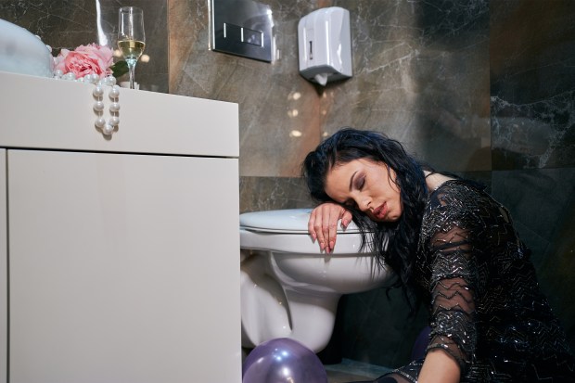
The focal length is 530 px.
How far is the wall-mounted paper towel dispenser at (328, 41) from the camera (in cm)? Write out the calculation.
Opposite edges: (323, 7), (323, 86)
True span: about 28.9 cm
Span in the image = 86 - 7 = 79 px
Depth = focal length * true span / span in the image = 530 * 28.9 / 79 = 193.9 cm
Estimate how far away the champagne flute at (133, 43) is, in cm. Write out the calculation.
Opposite edges: (131, 6), (131, 88)
True span: about 19.7 cm
Span in the image = 88 - 6 = 82 px
Depth = focal length * true span / span in the image = 530 * 19.7 / 82 = 127.3 cm
